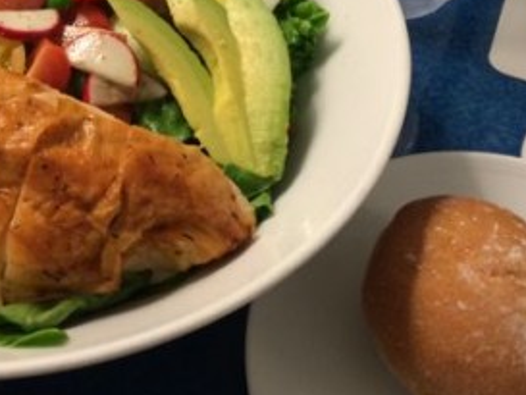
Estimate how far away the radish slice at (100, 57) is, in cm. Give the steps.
Endpoints: (62, 39), (138, 68)
Actual span ≈ 2.8 cm
Apparent span = √((138 - 62)² + (68 - 39)²) = 81 px
Focal length ≈ 890 px
Distance = focal length × actual span / apparent span = 890 × 2.8 / 81 = 30.8 cm
